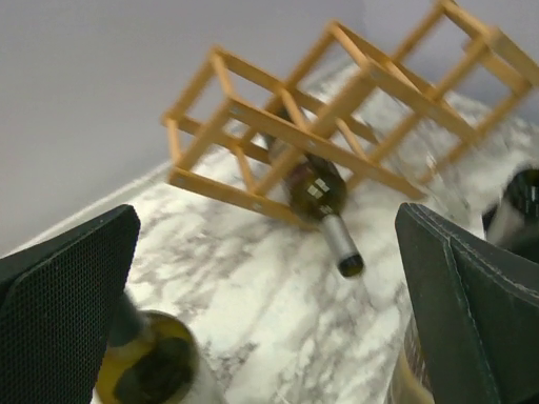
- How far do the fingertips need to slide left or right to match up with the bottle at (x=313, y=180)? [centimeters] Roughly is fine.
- Maybe 4 cm to the right.
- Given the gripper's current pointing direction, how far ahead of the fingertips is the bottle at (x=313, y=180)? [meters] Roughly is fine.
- Roughly 0.25 m ahead of the tips.
